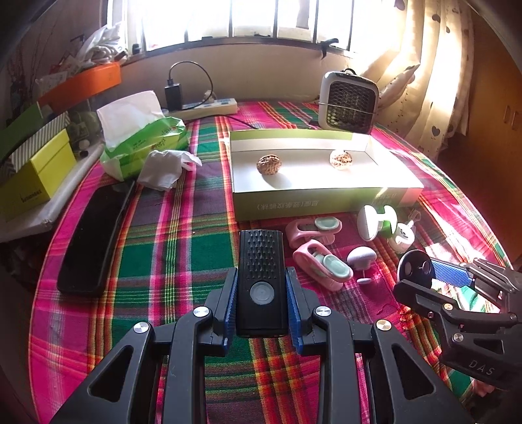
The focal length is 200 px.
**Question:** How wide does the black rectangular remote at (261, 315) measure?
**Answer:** 2.5 cm.

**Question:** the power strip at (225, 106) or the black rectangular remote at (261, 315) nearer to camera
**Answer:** The black rectangular remote.

